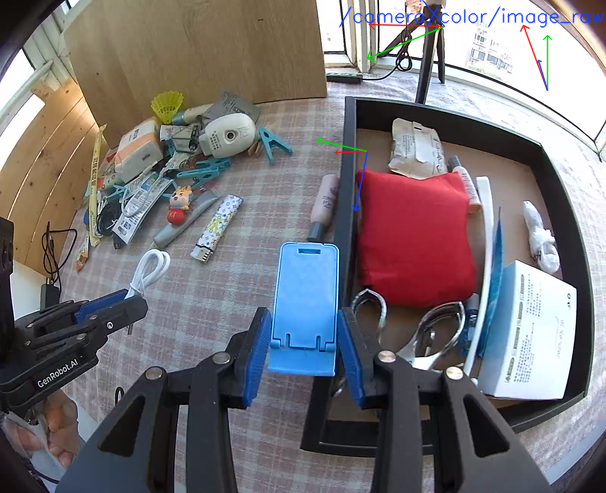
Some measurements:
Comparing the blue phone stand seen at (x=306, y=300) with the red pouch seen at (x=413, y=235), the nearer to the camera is the blue phone stand.
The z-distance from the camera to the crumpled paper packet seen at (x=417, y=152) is 206 mm.
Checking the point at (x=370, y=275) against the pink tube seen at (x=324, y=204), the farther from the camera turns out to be the pink tube seen at (x=324, y=204).
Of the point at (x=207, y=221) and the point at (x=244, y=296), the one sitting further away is the point at (x=207, y=221).
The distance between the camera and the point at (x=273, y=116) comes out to 296 mm.
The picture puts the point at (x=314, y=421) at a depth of 113 mm.
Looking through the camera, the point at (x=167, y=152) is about 293 mm away.
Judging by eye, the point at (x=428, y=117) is 214 mm from the camera.
